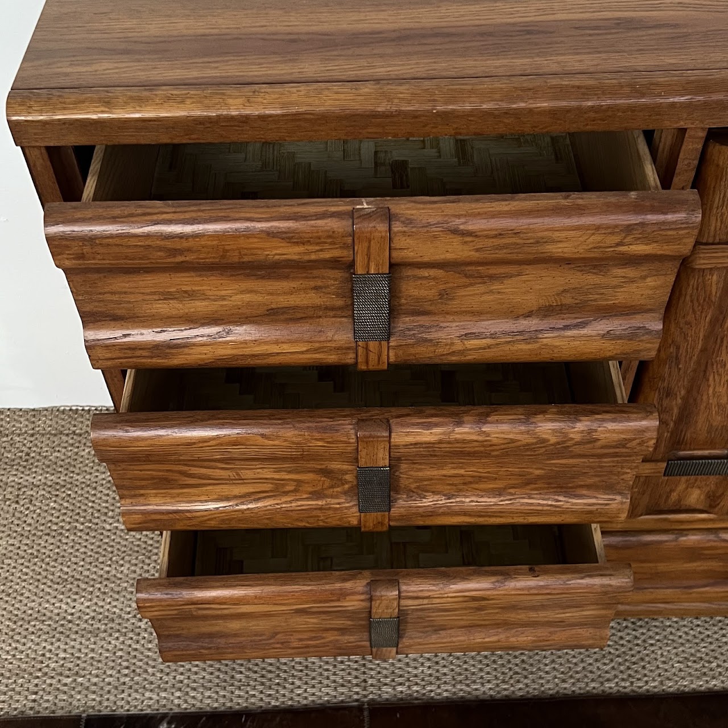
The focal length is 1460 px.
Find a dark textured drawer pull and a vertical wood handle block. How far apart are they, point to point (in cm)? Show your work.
Dark textured drawer pull: pixel (371, 306), depth ≈ 143.2 cm
Vertical wood handle block: pixel (372, 286), depth ≈ 141.3 cm
Difference across the image ≈ 1.9 cm
Depth difference = 143.2 − 141.3 = 1.9 cm
Total distance = √(difference across the image² + depth difference²) = √(1.9² + 1.9²) = 2.7 cm
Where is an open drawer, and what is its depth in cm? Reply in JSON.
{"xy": [371, 249], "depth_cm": 137.8}
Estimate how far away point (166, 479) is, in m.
1.551
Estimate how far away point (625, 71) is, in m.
1.392
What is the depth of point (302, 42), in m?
1.433
